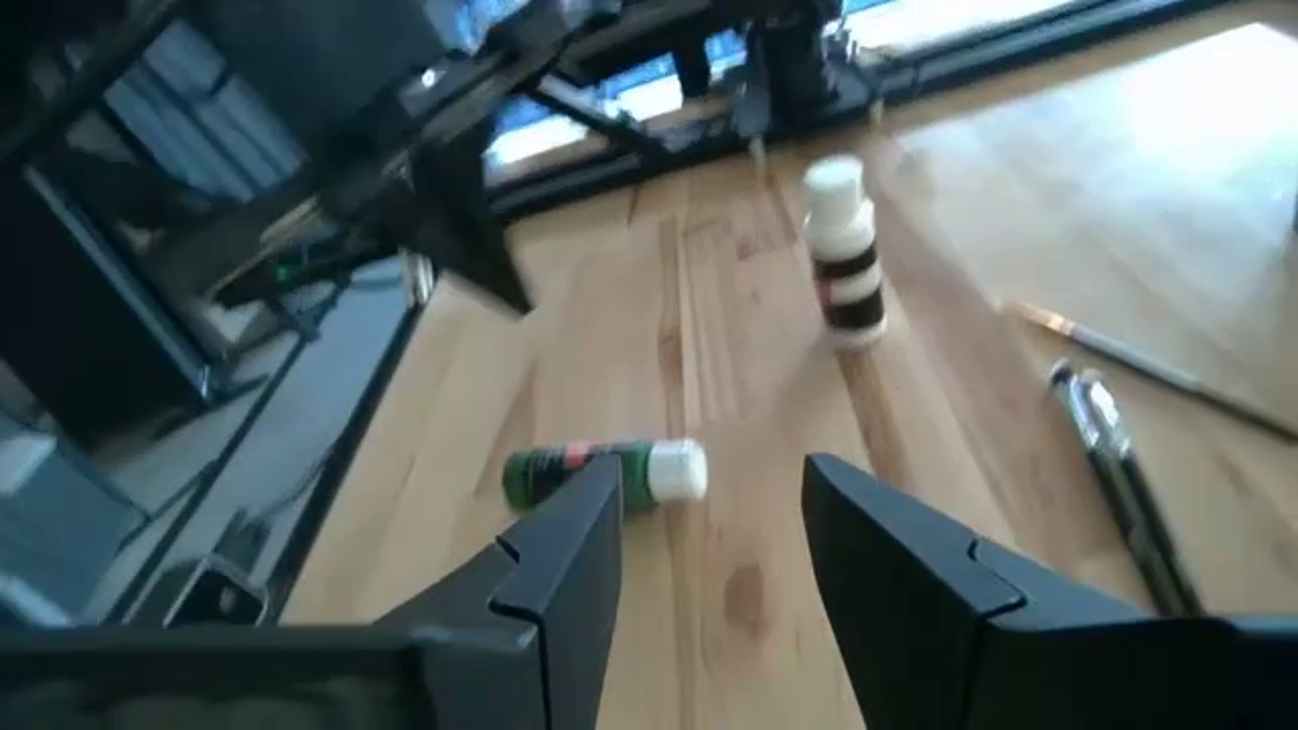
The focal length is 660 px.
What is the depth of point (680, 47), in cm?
85.4
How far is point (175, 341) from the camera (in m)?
2.333
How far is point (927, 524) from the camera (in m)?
0.077
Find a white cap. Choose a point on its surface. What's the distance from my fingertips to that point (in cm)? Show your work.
Where the fingertips would meet: at (725, 475), depth ≈ 10.9 cm
White cap: at (678, 457), depth ≈ 30.6 cm
Forward = object depth - fingertip depth = 30.6 - 10.9 = 19.7 cm
Right of the fingertips ≈ -0.3 cm
Down from the fingertips ≈ 2.5 cm
Total distance = √(forward² + right² + down²) = √(19.7² + (-0.3)² + 2.5²) = 19.9 cm
